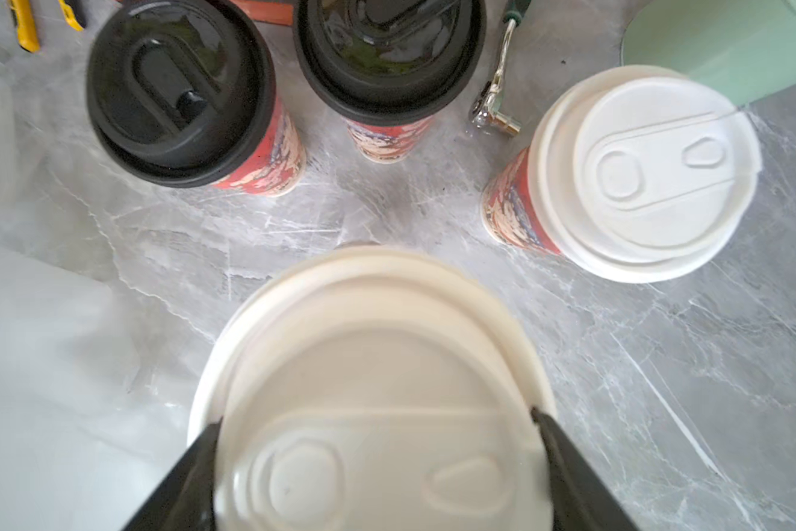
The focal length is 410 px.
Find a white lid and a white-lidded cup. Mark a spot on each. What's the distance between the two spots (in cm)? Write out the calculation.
White lid: at (372, 386), depth ≈ 8.3 cm
White-lidded cup: at (629, 187), depth ≈ 16.6 cm
Offset in the image plane ≈ 11.6 cm
Depth offset = 16.6 - 8.3 = 8.3 cm
Distance = √(offset in the image plane² + depth offset²) = √(11.6² + 8.3²) = 14.3 cm
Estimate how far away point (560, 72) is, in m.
0.353
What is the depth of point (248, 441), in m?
0.081
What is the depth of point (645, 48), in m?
0.320
